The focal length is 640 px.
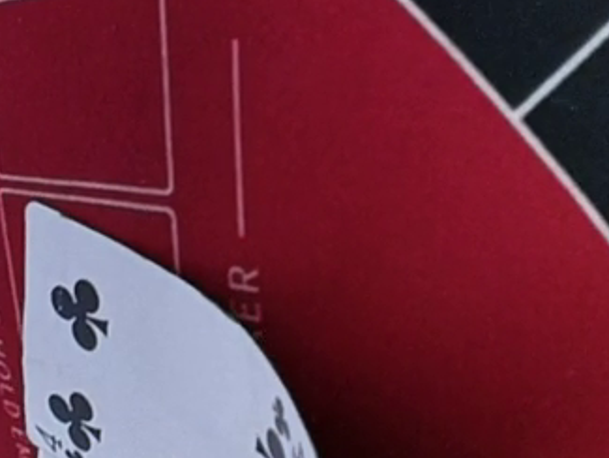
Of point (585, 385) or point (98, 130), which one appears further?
point (98, 130)

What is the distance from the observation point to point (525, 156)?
0.074m

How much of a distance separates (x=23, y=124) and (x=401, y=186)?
72 mm

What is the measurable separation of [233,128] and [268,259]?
2.0 centimetres

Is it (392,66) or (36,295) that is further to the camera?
(36,295)

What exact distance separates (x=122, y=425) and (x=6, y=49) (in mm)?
75

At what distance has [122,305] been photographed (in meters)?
0.109

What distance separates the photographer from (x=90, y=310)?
11.3 centimetres

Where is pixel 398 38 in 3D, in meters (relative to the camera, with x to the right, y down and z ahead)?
(0.012, -0.024, 0.077)

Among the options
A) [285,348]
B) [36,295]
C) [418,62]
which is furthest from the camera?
[36,295]

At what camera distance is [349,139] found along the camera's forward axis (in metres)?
0.083

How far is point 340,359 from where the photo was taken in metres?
0.093

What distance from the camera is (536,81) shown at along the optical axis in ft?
0.233

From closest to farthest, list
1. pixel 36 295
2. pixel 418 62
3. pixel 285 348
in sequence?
pixel 418 62 < pixel 285 348 < pixel 36 295

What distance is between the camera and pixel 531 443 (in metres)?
0.083

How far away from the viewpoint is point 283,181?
0.089 meters

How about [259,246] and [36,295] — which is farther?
[36,295]

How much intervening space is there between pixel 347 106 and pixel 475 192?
0.020 metres

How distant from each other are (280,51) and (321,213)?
2.3 cm

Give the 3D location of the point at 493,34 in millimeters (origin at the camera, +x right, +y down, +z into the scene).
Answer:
(23, -23, 72)

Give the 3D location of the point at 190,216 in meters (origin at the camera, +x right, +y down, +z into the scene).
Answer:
(-0.018, -0.002, 0.098)

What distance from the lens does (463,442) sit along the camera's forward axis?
0.088 meters

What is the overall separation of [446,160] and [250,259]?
0.034m
